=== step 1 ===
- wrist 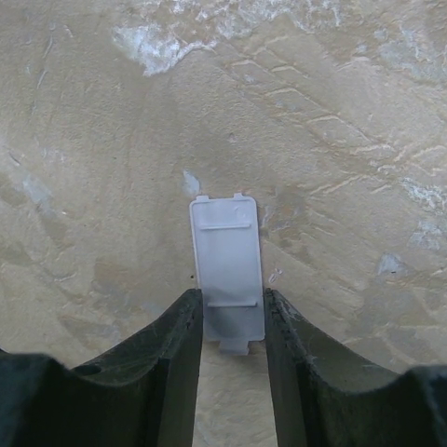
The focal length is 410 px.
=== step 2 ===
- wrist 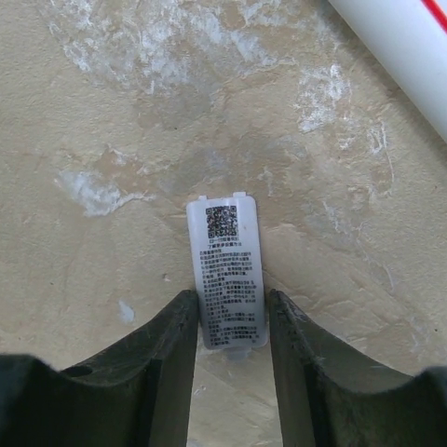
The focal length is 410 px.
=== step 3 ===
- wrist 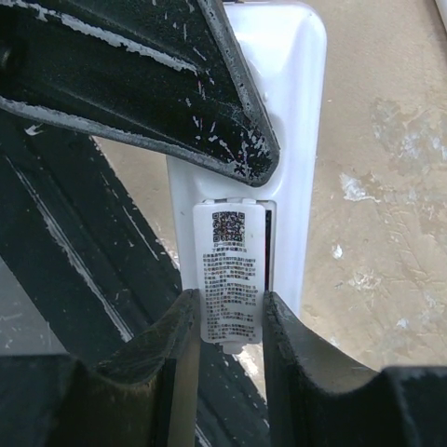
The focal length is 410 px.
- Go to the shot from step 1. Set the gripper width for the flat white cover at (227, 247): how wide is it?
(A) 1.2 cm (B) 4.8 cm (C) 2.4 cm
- (C) 2.4 cm
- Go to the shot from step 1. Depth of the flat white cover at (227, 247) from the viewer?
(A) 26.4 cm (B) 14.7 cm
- (B) 14.7 cm
